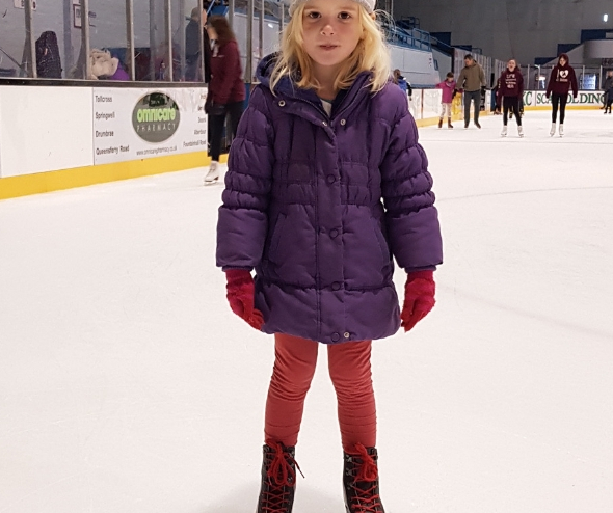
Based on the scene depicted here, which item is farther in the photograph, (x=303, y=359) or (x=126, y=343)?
(x=126, y=343)

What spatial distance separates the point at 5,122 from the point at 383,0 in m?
23.1

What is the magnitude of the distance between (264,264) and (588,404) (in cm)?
112

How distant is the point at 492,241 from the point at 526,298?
3.83ft

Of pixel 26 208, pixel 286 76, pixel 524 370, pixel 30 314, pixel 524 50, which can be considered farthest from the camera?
pixel 524 50

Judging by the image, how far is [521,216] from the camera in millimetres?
5133

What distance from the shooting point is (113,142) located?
7424 mm

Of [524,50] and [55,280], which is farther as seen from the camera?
[524,50]

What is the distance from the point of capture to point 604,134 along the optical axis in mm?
13954

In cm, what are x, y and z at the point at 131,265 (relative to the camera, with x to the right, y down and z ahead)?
(-78, 4, 365)

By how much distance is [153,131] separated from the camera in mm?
8151

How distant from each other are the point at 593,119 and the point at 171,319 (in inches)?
752

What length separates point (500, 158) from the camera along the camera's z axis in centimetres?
928

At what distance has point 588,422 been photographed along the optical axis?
201 centimetres

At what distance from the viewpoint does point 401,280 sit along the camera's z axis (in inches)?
137

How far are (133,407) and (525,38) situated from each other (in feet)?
98.5

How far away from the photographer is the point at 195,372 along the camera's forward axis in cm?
229

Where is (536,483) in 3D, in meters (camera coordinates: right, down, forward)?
(0.46, 0.46, 1.69)

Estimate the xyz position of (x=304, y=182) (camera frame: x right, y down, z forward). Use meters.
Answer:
(0.00, -0.12, 1.36)

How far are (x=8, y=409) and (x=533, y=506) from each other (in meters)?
1.23

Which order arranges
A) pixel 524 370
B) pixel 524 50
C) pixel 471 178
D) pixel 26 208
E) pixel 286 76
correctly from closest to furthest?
1. pixel 286 76
2. pixel 524 370
3. pixel 26 208
4. pixel 471 178
5. pixel 524 50

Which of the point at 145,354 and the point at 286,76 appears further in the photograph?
the point at 145,354

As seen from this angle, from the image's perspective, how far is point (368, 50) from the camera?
137cm
